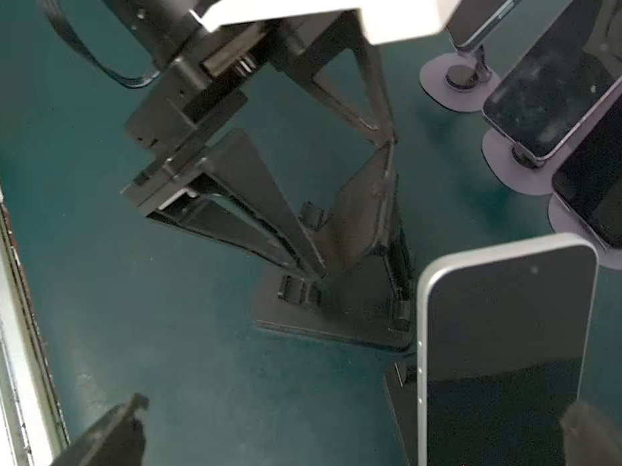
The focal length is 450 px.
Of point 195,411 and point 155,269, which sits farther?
point 155,269

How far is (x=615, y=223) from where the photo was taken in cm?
29.8

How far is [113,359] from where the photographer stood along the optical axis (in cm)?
32.6

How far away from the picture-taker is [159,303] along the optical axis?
0.343m

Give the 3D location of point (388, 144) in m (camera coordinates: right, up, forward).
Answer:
(0.046, 0.048, 0.251)

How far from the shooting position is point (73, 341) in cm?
33.3

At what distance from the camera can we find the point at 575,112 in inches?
12.38

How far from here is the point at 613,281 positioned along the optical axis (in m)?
0.333

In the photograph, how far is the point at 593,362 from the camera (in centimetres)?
30.7

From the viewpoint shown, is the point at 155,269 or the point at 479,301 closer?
the point at 479,301

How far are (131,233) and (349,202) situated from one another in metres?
0.194

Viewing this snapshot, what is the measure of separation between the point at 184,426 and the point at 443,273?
21.5cm

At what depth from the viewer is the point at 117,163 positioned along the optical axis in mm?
409

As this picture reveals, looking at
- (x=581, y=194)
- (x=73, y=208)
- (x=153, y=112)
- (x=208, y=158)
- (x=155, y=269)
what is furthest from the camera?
(x=73, y=208)

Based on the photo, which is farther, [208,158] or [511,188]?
[511,188]

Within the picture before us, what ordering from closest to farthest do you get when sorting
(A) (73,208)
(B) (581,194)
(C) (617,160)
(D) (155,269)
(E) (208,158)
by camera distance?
(E) (208,158)
(C) (617,160)
(B) (581,194)
(D) (155,269)
(A) (73,208)

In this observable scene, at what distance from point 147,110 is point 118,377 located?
0.200 m

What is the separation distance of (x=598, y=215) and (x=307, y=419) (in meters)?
0.240

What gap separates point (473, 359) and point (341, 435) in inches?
5.78

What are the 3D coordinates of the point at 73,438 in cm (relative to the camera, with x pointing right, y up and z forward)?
(-14.1, -11.3, 30.4)

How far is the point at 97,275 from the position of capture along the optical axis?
1.169 ft

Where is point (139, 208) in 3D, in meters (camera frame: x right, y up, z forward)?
(-0.069, 0.011, 0.193)

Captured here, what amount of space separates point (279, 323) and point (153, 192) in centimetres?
16.7
